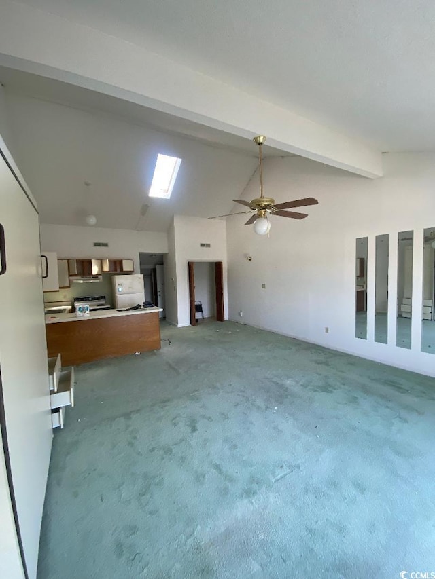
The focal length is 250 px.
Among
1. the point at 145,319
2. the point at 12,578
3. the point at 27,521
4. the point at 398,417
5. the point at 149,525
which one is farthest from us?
the point at 145,319

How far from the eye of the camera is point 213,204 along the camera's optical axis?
278 inches

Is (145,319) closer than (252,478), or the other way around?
(252,478)

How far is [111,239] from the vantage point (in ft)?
22.8

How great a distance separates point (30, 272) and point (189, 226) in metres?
5.94

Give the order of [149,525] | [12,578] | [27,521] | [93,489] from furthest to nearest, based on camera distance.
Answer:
[93,489] → [149,525] → [27,521] → [12,578]

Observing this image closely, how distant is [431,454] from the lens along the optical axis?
6.88 feet

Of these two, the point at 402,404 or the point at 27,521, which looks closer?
the point at 27,521

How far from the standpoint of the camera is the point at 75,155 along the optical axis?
15.5 feet

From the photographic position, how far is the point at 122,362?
457 cm

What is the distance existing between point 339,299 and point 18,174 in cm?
484

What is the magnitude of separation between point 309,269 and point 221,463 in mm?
4182

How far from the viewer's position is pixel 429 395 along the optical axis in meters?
3.06

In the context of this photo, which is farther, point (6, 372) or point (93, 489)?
point (93, 489)

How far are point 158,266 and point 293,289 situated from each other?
193 inches

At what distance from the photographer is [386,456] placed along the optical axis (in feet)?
6.85

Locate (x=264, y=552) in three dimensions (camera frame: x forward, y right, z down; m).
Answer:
(1.41, 0.27, 1.48)

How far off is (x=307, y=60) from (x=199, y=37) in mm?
758

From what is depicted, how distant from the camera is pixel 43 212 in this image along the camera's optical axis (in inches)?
230

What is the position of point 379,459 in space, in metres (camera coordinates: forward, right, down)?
(2.06, 1.33, 1.39)

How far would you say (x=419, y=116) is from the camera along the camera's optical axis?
7.75ft

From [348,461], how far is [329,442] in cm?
24

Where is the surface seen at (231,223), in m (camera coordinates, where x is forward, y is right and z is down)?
(7.64, 0.42, -2.00)
